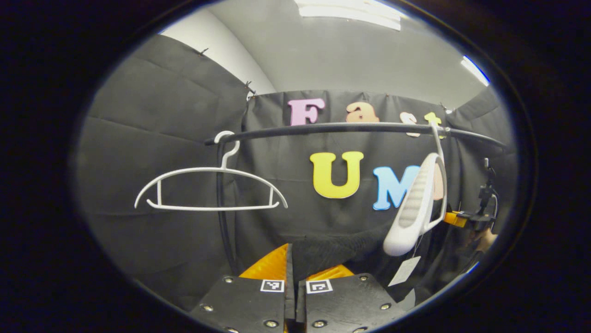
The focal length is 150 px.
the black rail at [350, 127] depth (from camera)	23.2 cm.
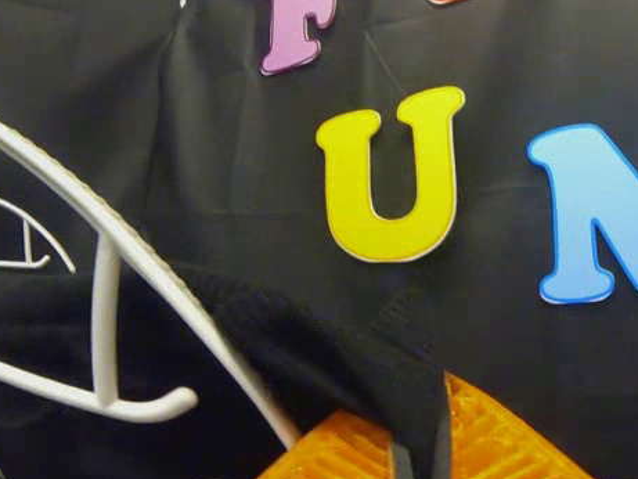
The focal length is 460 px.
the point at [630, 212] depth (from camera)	50.2 cm.
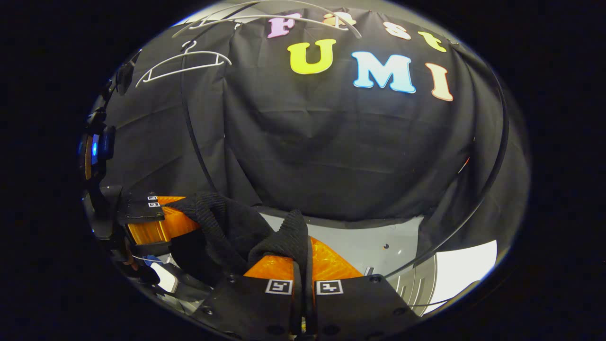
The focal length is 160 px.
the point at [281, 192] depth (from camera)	109.7 cm.
